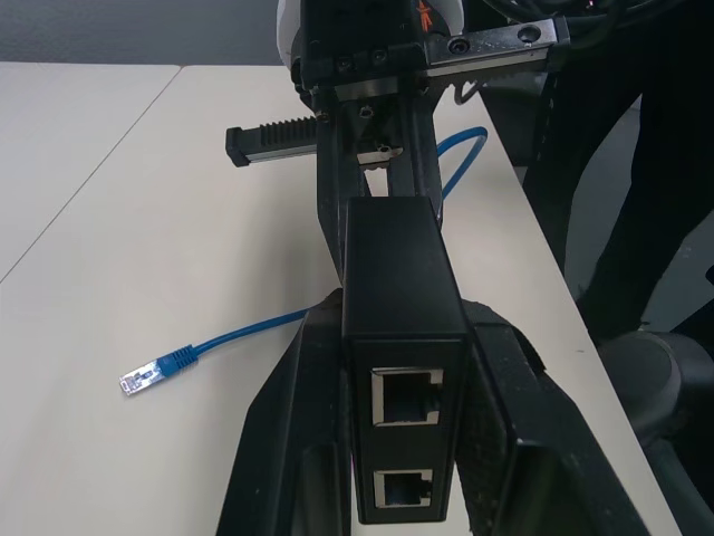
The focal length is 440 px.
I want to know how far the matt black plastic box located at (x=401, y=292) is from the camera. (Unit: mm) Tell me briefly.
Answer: That's 74 mm.
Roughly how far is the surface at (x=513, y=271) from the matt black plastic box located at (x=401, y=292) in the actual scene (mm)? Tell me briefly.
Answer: Straight line: 255 mm.
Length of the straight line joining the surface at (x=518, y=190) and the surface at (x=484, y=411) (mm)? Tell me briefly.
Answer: Around 347 mm.
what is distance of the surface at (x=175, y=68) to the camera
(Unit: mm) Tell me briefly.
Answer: The depth is 574 mm.
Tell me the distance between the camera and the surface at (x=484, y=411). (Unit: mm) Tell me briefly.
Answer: That's 62 mm.
